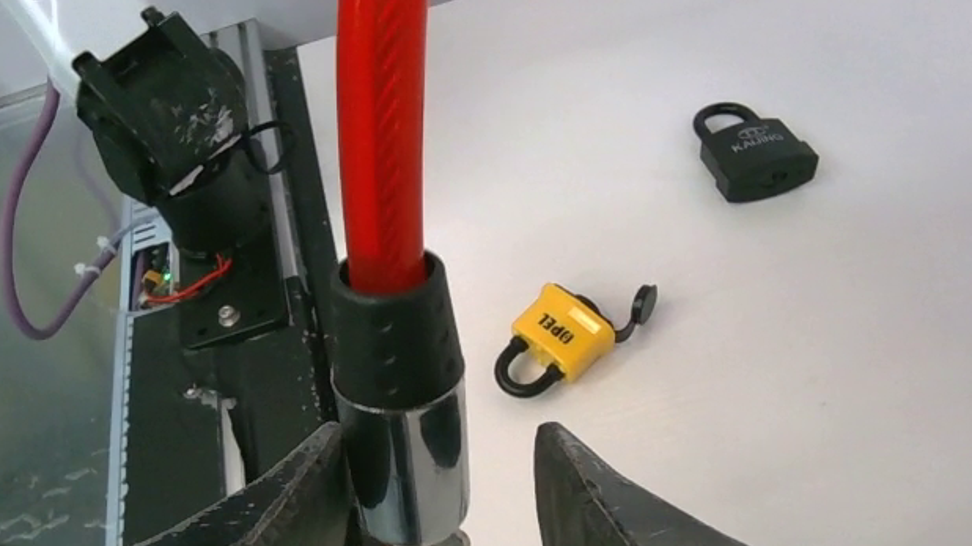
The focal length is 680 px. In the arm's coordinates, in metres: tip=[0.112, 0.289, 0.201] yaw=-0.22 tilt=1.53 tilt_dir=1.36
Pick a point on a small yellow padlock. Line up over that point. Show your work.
Small yellow padlock: pixel (568, 335)
Spot straight below the gripper: (439, 437)
Offset right in the picture ≈ 0.039 m
Offset up in the picture ≈ 0.151 m
Picture right, in the arm's axes = (cos(yaw), sin(yaw)) = (cos(-0.22), sin(-0.22)) = (0.976, -0.218)
Picture up, in the arm's axes = (-sin(yaw), cos(yaw)) = (0.218, 0.976)
Move = offset right * picture right + offset up * picture up = 0.039 * (0.976, -0.218) + 0.151 * (0.218, 0.976) = (0.071, 0.139) m
Target = tip + move = (0.112, 0.289) + (0.071, 0.139) = (0.183, 0.428) m
Length of the move = sqrt(0.071^2 + 0.139^2) = 0.156 m
Lined up already (within 0.02 m)? 0.156 >= 0.02, so no
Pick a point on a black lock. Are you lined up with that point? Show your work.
Black lock: pixel (758, 159)
Spot straight below the gripper: (439, 437)
Offset right in the picture ≈ 0.168 m
Offset up in the picture ≈ 0.266 m
Picture right, in the arm's axes = (cos(yaw), sin(yaw)) = (cos(-0.22), sin(-0.22)) = (0.976, -0.218)
Picture up, in the arm's axes = (-sin(yaw), cos(yaw)) = (0.218, 0.976)
Move = offset right * picture right + offset up * picture up = 0.168 * (0.976, -0.218) + 0.266 * (0.218, 0.976) = (0.222, 0.223) m
Target = tip + move = (0.112, 0.289) + (0.222, 0.223) = (0.334, 0.512) m
Length of the move = sqrt(0.222^2 + 0.223^2) = 0.315 m
Lined up (within 0.02 m)? 0.315 >= 0.02, so no
